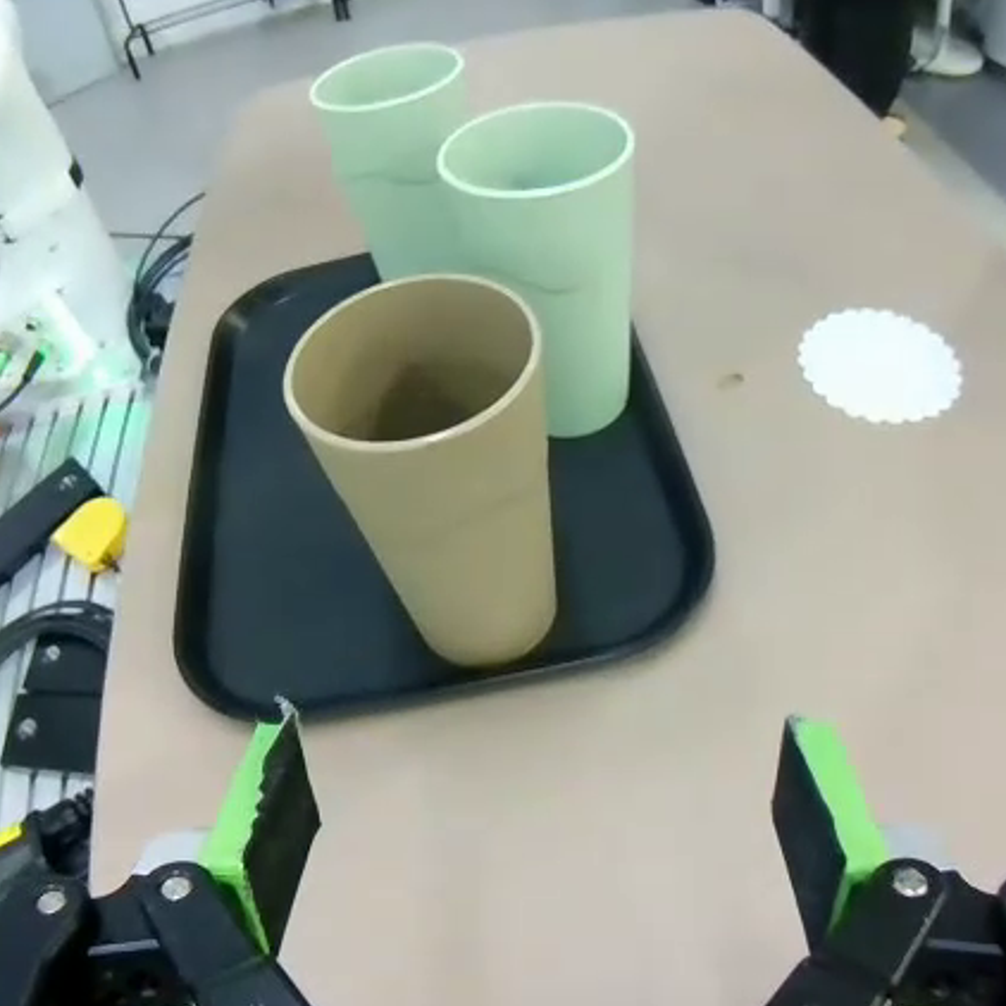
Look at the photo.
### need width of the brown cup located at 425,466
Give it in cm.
About 7.4 centimeters.

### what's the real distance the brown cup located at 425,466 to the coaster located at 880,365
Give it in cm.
About 32.2 centimeters.

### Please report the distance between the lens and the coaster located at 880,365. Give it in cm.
About 46.6 centimeters.

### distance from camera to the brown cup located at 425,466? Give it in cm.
About 25.7 centimeters.

